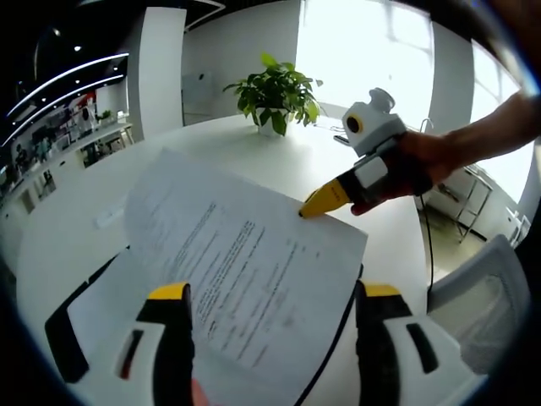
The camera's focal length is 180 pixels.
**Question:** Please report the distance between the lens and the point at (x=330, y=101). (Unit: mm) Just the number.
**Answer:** 1915

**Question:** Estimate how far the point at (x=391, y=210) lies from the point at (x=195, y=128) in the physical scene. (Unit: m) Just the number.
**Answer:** 0.961

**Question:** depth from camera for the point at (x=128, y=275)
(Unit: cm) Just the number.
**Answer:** 16.9

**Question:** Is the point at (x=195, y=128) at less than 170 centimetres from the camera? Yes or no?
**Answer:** Yes

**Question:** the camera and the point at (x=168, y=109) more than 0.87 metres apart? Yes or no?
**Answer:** Yes

